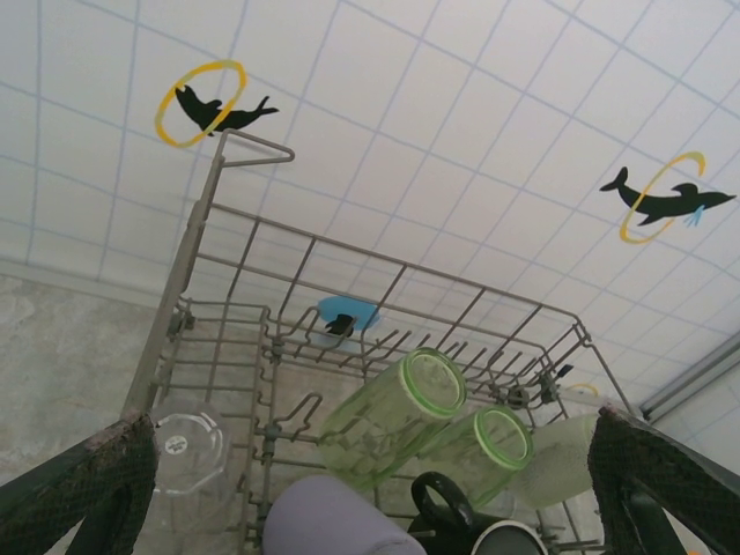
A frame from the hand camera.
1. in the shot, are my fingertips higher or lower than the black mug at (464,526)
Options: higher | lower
higher
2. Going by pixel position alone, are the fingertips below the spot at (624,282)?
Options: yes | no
yes
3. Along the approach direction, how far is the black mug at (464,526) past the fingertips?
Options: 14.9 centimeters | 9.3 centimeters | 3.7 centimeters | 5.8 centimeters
14.9 centimeters
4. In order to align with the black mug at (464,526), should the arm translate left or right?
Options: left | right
right
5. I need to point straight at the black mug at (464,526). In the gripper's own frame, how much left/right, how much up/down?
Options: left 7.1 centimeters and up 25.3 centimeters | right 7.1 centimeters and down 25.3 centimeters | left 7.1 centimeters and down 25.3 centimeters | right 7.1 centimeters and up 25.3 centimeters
right 7.1 centimeters and down 25.3 centimeters
